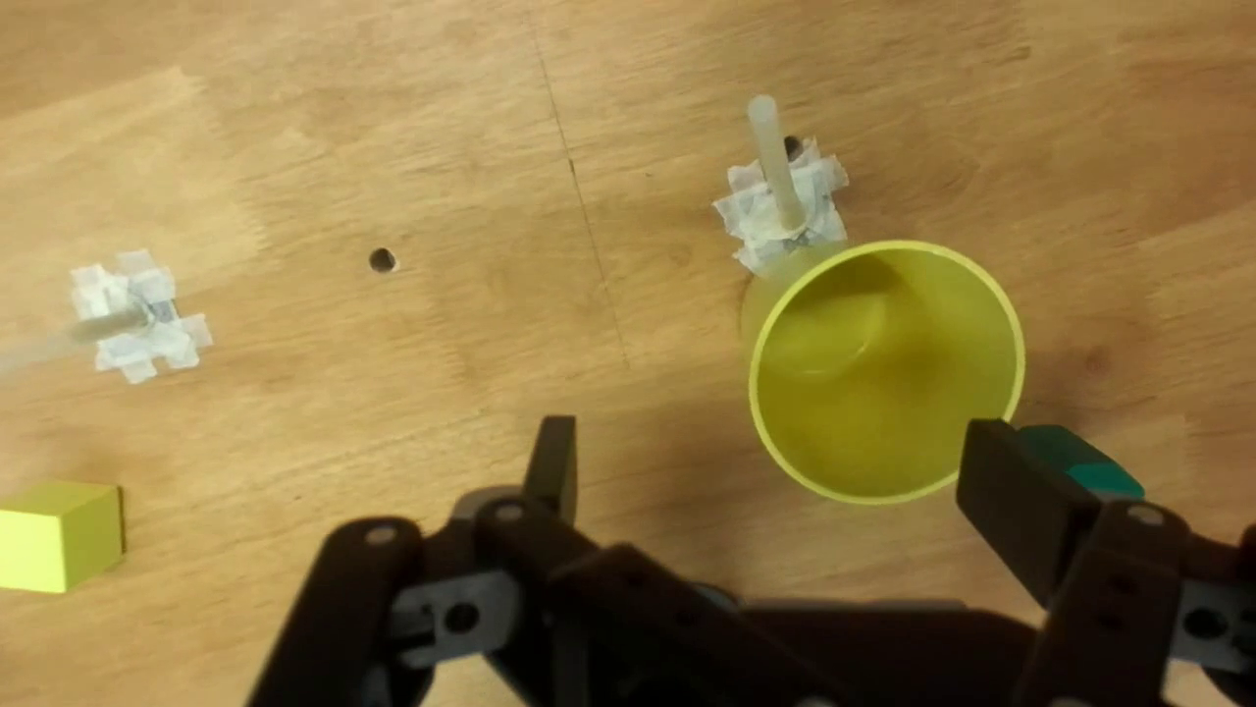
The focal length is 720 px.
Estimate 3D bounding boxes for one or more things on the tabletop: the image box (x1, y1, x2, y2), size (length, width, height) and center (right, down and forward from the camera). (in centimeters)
translucent plastic stick: [748, 95, 807, 231]; [4.9, 0.8, 8.6]; [4.5, -5.4, 22.1] cm

